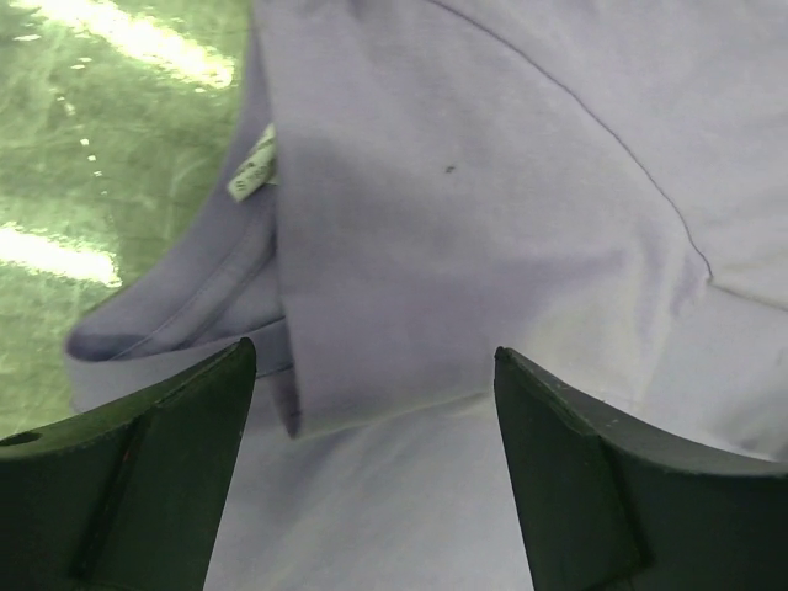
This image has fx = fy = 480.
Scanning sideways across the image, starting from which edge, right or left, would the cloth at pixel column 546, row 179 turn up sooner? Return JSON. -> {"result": "right"}
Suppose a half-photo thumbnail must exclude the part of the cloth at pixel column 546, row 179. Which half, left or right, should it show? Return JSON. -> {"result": "left"}
